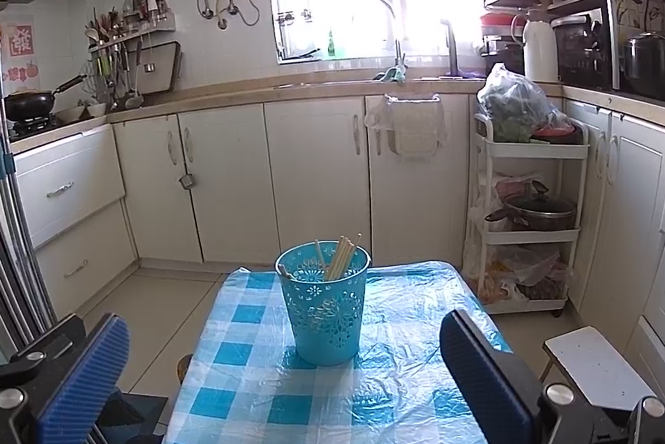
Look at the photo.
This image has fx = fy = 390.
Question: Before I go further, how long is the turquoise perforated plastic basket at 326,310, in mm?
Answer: 196 mm

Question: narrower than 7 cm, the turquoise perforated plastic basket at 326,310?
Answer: No

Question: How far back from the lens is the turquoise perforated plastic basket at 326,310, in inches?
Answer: 19.9 in

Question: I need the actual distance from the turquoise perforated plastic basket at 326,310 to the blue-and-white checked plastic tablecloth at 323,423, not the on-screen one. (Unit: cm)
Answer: 15.4 cm

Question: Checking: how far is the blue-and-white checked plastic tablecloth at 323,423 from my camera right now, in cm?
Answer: 44.1 cm

